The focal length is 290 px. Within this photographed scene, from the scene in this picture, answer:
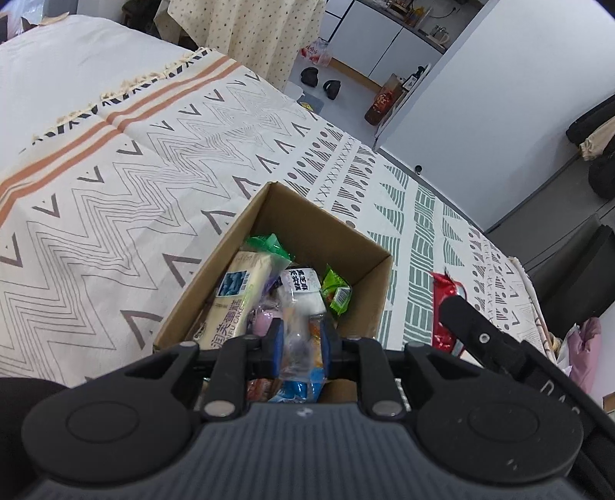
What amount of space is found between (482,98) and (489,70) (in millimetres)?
167

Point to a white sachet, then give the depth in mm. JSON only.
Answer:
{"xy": [302, 283], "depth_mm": 310}

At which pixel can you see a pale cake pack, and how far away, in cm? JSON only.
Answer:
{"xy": [236, 296], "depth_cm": 24.5}

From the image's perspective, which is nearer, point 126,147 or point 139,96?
point 126,147

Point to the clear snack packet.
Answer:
(298, 339)

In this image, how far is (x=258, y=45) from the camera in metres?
0.668

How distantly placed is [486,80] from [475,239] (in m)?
1.051

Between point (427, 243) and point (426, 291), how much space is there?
12.5 centimetres

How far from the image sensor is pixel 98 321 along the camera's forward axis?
21.7cm

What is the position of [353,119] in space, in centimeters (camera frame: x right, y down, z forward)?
(34.2, -92.8, 177.0)

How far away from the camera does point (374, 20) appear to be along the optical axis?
1.821 meters

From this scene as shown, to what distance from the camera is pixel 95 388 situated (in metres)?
0.055

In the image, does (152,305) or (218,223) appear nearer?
(152,305)

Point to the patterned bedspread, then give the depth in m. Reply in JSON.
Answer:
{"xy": [115, 200], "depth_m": 0.303}

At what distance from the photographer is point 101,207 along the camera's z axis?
288 millimetres

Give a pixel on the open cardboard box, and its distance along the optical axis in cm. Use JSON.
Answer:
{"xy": [348, 235], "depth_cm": 29.8}

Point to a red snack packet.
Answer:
(439, 294)

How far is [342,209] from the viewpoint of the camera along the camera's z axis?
1.562ft

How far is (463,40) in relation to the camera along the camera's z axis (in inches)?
37.68

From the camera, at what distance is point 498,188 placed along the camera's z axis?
1416 millimetres

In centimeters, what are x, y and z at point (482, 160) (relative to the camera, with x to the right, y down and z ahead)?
(103.5, -55.2, 134.7)

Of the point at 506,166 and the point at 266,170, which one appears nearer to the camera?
the point at 266,170

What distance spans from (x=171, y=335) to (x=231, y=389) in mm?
150
